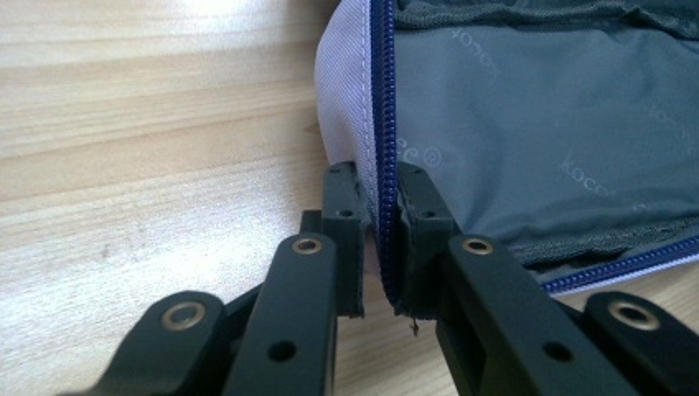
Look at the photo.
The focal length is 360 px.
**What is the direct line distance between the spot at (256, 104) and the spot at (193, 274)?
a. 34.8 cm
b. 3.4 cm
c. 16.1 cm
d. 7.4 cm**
d.

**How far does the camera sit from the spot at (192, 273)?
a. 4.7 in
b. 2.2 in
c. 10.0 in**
a.

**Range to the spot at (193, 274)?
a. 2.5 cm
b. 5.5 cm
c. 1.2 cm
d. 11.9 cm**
d.

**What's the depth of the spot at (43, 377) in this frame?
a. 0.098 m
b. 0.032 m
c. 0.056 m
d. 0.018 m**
a.

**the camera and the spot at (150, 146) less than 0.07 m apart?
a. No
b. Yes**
a.

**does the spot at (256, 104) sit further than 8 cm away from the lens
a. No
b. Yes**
b.

